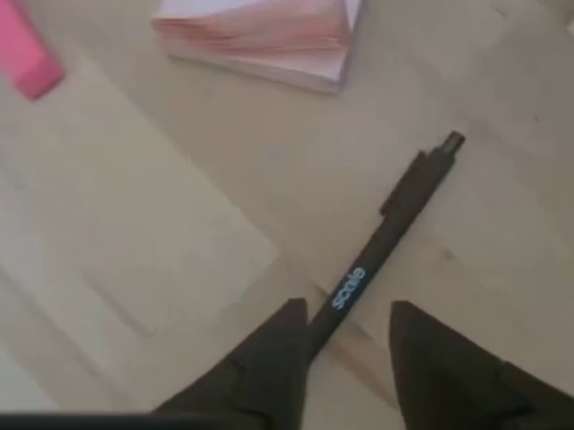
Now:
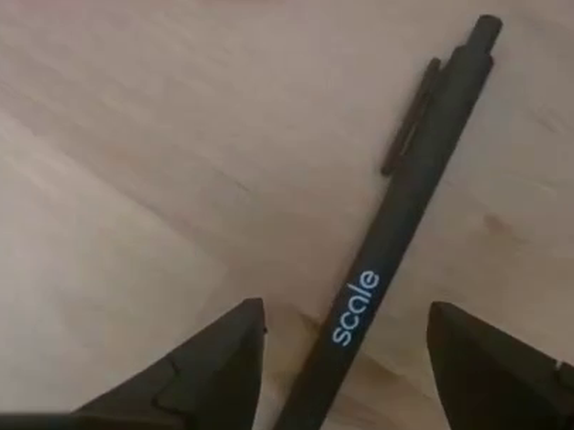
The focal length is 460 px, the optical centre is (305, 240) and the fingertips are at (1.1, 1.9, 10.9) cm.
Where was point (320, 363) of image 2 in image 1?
[323, 317]
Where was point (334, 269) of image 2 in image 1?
[342, 264]
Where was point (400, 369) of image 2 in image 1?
[372, 333]
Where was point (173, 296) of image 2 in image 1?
[246, 263]
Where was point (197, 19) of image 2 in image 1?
[287, 107]
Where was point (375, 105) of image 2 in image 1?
[383, 172]
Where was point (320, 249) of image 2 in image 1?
[337, 250]
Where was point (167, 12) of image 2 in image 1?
[271, 102]
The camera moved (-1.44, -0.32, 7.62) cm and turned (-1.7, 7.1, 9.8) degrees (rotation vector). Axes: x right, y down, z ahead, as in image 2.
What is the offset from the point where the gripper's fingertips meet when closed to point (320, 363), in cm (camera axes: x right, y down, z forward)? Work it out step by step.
In image 1: (323, 317)
Lens distortion: small
Corrected for the turn = (323, 317) rotated by (1.7, -7.1, -9.8) degrees = (278, 304)
Disparity in y = 304 - 363 = -59 px
Pixels from centre = 304 - 240 = 64 px
Depth = (focal length · move down - pixels from centre · move ahead) / disparity = (460 · (-0.32) - 64 · 7.62) / (-59) = (-147.2 - 487.68) / (-59) = -634.88 / (-59) = 10.8 cm
Right of the camera = (x - centre x) · depth / focal length = (320 - 305) · 10.8 / 460 = 0.4 cm
Down from the camera = (y - centre y) · depth / focal length = (363 - 240) · 10.8 / 460 = 2.9 cm
From the fingertips = (right, down, depth) - fingertips = (0.4, 2.9, 10.8) - (1.1, 1.9, 10.9) = (-0.7, 1.0, -0.1) cm
Between the fingers? yes
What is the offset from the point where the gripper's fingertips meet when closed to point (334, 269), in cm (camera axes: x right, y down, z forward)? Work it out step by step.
In image 1: (342, 264)
Lens distortion: small
Corrected for the turn = (342, 264) rotated by (1.7, -7.1, -9.8) degrees = (288, 249)
Disparity in x = 288 - 334 = -46 px
Pixels from centre = 288 - 305 = -17 px
Depth = (focal length · move right - pixels from centre · move ahead) / disparity = (460 · (-1.44) - (-17) · 7.62) / (-46) = (-662.4 - (-129.54)) / (-46) = -532.86 / (-46) = 11.6 cm
Right of the camera = (x - centre x) · depth / focal length = (334 - 305) · 11.6 / 460 = 0.7 cm
Down from the camera = (y - centre y) · depth / focal length = (269 - 240) · 11.6 / 460 = 0.7 cm
From the fingertips = (right, down, depth) - fingertips = (0.7, 0.7, 11.6) - (1.1, 1.9, 10.9) = (-0.4, -1.2, 0.7) cm
Between the fingers? maybe
